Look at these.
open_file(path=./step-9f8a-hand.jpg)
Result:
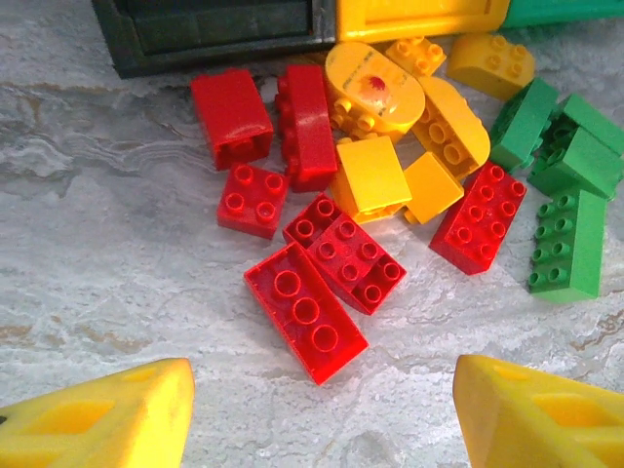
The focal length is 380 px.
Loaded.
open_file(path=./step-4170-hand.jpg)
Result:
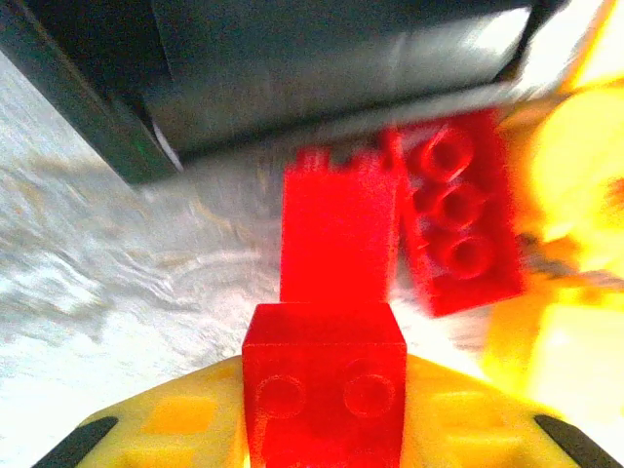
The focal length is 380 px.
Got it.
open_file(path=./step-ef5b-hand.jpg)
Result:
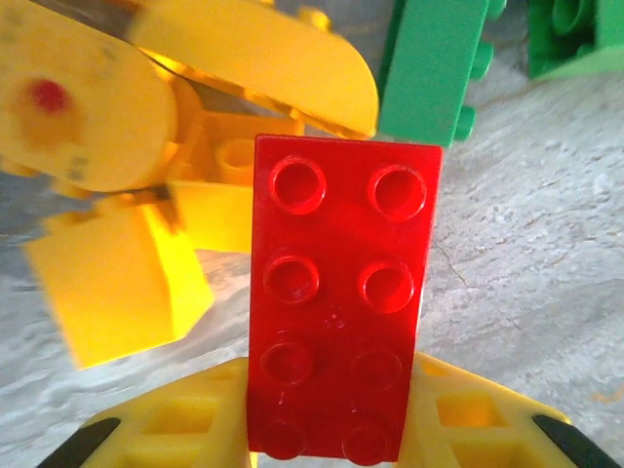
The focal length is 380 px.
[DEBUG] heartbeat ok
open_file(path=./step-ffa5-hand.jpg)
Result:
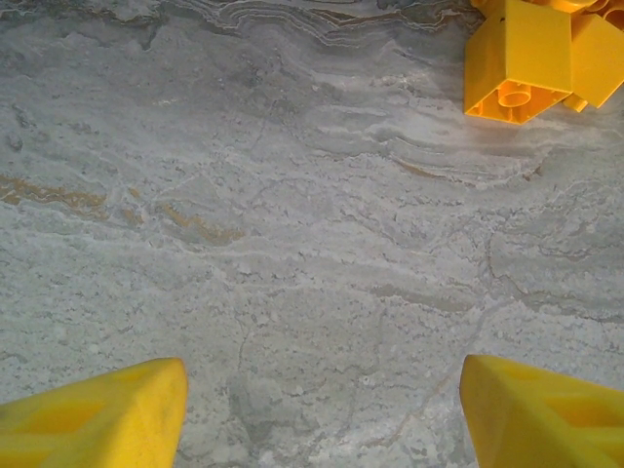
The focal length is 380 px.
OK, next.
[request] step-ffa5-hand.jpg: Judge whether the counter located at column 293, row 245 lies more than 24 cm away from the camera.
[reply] no
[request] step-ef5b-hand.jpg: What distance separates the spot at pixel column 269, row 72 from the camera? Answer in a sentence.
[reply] From the lens, the spot at pixel column 269, row 72 is about 9.3 cm away.
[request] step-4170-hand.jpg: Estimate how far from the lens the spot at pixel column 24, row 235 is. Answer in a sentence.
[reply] The distance from the camera to the spot at pixel column 24, row 235 is 13.5 cm.
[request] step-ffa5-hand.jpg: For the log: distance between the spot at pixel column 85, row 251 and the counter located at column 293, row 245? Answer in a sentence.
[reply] The spot at pixel column 85, row 251 and the counter located at column 293, row 245 are 7.9 cm apart.
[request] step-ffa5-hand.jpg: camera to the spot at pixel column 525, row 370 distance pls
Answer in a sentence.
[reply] The z-distance from the camera to the spot at pixel column 525, row 370 is 7.9 cm.
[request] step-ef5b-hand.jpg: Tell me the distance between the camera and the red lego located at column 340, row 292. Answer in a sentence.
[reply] From where the picture was taken, the red lego located at column 340, row 292 is about 6.7 cm away.
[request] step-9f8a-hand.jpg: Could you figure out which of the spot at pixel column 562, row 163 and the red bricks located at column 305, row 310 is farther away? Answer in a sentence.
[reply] Ranking the spot at pixel column 562, row 163 and the red bricks located at column 305, row 310 by depth, the farther comes out as the spot at pixel column 562, row 163.
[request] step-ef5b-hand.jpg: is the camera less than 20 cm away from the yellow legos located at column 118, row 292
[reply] yes
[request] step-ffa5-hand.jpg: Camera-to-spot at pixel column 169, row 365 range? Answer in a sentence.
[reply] Seen from the camera, the spot at pixel column 169, row 365 lies at a depth of 8.5 cm.
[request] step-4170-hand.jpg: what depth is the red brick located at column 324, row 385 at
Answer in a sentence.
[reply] The red brick located at column 324, row 385 appears at a camera distance of 7.4 cm.
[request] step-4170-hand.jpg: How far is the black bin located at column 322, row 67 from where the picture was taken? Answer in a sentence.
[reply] The black bin located at column 322, row 67 is at a depth of 8.8 cm.
